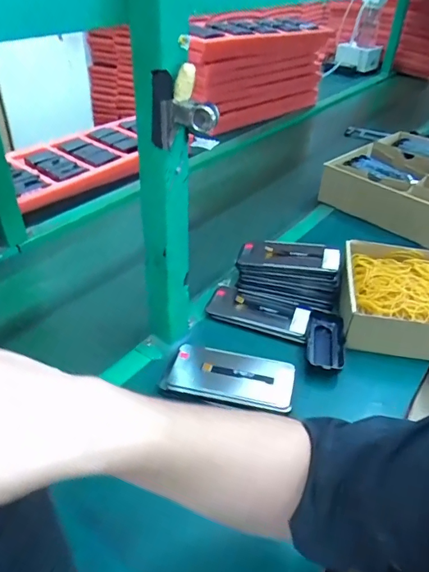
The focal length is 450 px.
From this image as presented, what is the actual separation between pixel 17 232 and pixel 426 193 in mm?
809

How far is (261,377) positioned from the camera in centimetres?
57.1

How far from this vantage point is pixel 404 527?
0.279 m

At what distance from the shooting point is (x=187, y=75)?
1.388 feet

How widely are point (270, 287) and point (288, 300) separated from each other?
3.6 centimetres

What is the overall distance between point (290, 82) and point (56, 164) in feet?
2.991

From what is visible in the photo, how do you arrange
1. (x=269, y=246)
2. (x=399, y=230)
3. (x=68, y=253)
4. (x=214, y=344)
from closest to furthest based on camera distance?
(x=214, y=344), (x=269, y=246), (x=68, y=253), (x=399, y=230)

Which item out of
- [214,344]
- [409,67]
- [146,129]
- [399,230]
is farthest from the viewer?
[409,67]

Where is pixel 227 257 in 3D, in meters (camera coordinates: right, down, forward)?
(0.032, -0.070, 1.085)

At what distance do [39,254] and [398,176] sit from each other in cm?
76.3

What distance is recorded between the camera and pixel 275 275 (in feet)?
2.334

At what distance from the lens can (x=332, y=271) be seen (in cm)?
68.8

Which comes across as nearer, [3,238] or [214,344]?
[214,344]

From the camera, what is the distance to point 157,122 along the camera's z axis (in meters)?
0.452

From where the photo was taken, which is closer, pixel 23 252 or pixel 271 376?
pixel 271 376

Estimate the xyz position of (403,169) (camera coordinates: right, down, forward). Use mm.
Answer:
(426, -263, 1007)

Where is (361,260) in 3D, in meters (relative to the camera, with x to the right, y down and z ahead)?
(0.246, -0.042, 0.747)

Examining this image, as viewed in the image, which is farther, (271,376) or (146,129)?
(271,376)

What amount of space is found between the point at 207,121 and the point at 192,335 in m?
0.336

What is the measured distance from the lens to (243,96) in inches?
56.22

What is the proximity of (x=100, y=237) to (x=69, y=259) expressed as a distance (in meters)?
0.076

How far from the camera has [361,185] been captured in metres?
0.944

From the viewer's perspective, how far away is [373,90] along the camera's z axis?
7.921 ft
